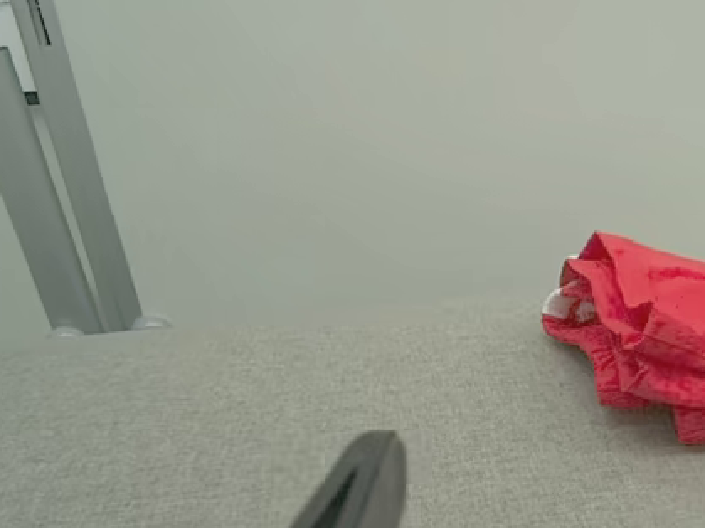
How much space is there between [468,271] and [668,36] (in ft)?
0.863

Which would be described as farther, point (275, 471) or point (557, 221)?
point (557, 221)

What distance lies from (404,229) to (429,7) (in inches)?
7.17

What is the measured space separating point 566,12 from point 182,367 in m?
0.444

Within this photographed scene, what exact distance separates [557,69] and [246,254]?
307 millimetres

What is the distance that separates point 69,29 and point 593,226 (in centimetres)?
44.1

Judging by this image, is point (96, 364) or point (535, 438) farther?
point (96, 364)

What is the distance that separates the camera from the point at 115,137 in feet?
2.393

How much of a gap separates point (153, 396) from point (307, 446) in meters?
0.088

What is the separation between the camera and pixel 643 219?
742 mm

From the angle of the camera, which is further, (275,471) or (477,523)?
(275,471)

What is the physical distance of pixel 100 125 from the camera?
727mm

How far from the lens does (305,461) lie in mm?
316

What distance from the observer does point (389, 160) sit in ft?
2.394

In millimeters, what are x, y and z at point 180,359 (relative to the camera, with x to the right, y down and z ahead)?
(-80, 47, 422)

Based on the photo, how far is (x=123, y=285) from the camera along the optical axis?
0.778m

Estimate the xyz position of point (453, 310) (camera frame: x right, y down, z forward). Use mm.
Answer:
(52, 24, 433)

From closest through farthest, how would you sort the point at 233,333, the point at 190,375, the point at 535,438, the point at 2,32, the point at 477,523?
the point at 477,523 → the point at 535,438 → the point at 190,375 → the point at 233,333 → the point at 2,32

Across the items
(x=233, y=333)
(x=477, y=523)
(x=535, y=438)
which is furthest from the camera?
(x=233, y=333)

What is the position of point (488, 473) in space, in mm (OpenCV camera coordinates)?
(48, 76, 294)

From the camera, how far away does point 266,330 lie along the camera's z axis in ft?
1.453

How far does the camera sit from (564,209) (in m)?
0.740

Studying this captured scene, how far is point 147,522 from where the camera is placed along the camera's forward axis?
0.294m
